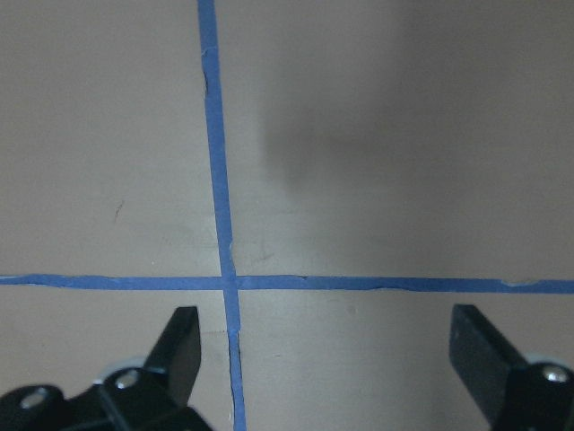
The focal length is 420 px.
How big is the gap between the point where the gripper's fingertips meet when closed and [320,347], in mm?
144

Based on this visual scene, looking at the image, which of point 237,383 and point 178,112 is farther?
point 237,383

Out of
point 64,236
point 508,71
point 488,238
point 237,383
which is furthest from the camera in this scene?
point 237,383

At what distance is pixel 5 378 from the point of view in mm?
325

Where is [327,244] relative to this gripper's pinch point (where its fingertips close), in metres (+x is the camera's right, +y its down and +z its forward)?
(0.010, -0.019, 0.111)

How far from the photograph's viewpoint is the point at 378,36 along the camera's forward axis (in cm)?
23.1

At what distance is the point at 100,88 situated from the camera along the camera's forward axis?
0.252 meters

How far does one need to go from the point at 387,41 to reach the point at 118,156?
175mm

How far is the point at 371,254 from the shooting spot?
269mm

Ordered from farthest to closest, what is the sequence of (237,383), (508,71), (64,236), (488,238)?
(237,383), (64,236), (488,238), (508,71)

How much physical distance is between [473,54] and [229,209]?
0.168 meters

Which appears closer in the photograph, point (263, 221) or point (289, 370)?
point (263, 221)

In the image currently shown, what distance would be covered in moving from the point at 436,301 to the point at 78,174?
0.246 metres

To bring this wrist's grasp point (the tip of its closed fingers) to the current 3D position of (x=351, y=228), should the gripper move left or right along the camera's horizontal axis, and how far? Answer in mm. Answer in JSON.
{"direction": "right", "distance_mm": 24}

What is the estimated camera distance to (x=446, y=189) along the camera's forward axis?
0.831 feet

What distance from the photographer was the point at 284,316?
0.945 feet

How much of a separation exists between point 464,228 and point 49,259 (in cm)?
27.7

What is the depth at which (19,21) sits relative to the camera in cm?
24.4

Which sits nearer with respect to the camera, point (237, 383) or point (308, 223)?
point (308, 223)

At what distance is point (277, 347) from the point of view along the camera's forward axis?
0.296m

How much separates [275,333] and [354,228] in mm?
94

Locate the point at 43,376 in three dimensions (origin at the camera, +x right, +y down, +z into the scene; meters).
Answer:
(-0.193, 0.125, 0.321)

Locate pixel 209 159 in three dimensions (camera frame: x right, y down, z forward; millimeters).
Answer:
(-53, -34, 259)

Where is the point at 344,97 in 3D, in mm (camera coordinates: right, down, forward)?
(29, -67, 242)

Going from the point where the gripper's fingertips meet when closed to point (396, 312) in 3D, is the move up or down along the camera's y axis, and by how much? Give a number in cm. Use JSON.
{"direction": "down", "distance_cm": 2.7}

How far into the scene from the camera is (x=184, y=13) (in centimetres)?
23.5

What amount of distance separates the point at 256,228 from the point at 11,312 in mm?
197
